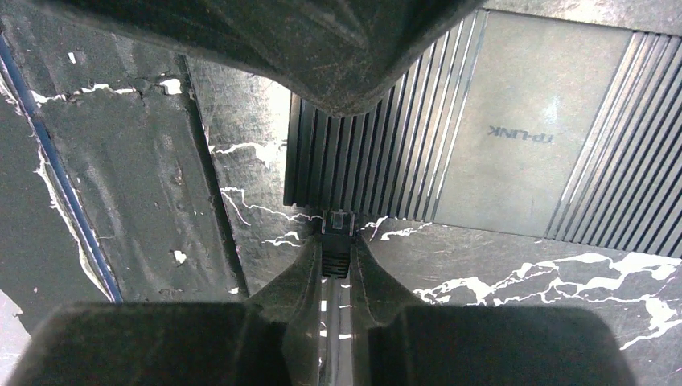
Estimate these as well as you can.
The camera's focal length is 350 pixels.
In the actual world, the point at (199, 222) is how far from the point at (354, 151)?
about 87mm

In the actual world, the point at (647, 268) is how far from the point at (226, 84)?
about 191mm

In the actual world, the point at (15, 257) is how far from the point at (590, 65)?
about 243mm

